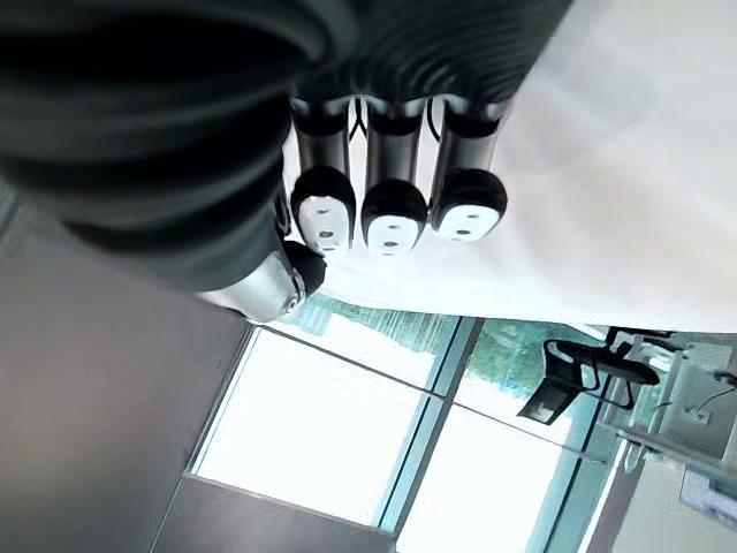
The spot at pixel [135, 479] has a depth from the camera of 1.70 m.
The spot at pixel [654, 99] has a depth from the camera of 0.12 m.
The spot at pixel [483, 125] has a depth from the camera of 0.09 m.
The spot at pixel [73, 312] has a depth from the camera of 1.52 m.
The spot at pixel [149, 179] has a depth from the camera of 0.06 m.
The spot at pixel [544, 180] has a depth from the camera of 0.18 m.
